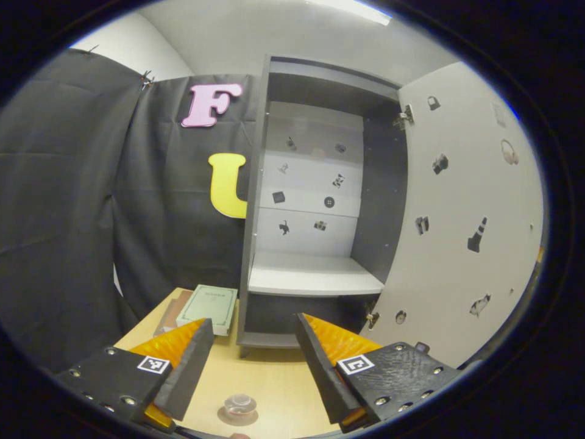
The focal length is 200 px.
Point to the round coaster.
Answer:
(225,418)

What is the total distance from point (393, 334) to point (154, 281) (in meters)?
1.007

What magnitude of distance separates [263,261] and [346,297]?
359 mm

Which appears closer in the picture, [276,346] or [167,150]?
[276,346]

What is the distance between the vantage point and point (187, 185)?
761mm

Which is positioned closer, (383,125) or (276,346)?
(276,346)

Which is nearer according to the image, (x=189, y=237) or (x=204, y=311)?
(x=204, y=311)

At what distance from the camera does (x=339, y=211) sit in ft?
2.249

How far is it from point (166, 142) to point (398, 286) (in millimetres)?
1093

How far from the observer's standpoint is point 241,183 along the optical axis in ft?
2.640

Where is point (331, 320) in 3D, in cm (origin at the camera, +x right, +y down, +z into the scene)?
(14.7, 38.1, 57.1)

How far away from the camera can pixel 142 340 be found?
38.4 centimetres

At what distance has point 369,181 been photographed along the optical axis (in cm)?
62.1

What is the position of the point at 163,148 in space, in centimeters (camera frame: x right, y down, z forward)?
(-59.6, -39.8, 72.1)

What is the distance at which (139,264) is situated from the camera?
2.317 ft

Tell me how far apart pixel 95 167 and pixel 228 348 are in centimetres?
100.7

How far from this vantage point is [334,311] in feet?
2.062

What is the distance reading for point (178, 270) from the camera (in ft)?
2.595

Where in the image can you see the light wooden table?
[273,383]
